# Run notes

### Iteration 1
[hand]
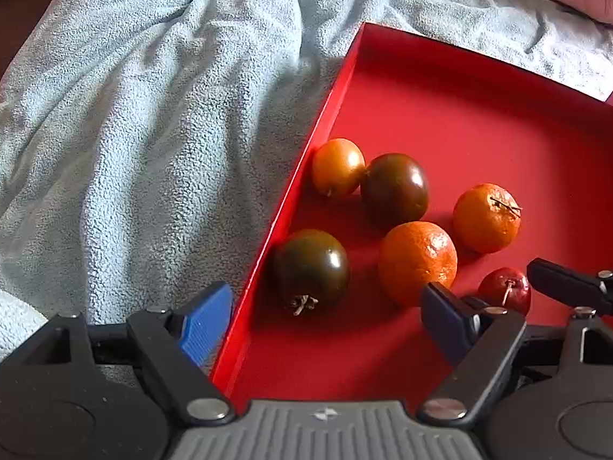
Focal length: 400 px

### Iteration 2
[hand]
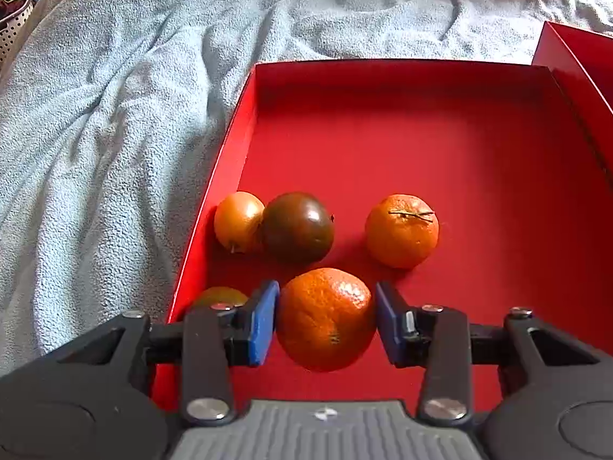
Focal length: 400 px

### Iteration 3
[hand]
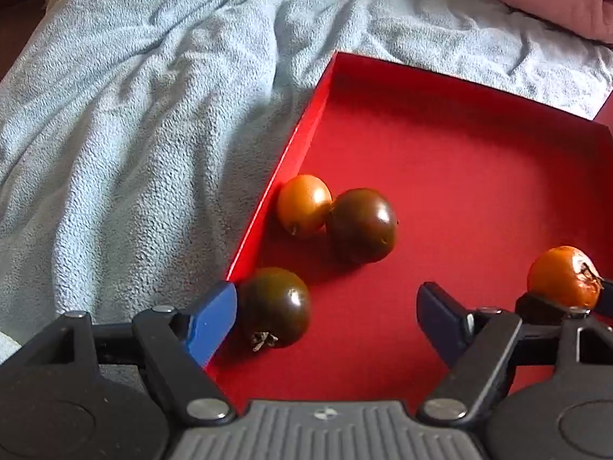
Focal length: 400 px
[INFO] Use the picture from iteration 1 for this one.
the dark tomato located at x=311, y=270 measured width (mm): 34
